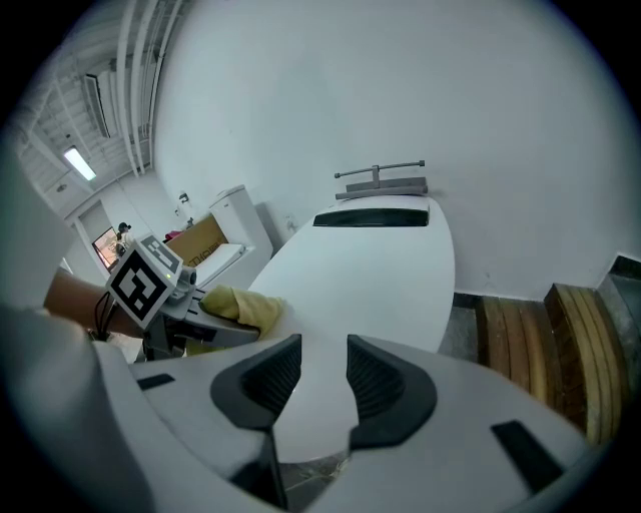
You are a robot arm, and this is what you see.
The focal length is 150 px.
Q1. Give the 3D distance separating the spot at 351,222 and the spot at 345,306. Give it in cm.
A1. Best guess: 22.2 centimetres.

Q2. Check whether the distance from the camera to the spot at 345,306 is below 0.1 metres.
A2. no

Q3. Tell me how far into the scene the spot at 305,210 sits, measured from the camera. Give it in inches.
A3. 29.5 inches.

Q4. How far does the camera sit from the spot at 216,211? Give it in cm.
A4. The spot at 216,211 sits about 83.2 centimetres away.

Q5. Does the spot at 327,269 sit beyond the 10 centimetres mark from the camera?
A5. yes

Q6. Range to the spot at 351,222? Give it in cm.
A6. 36.9 centimetres from the camera.

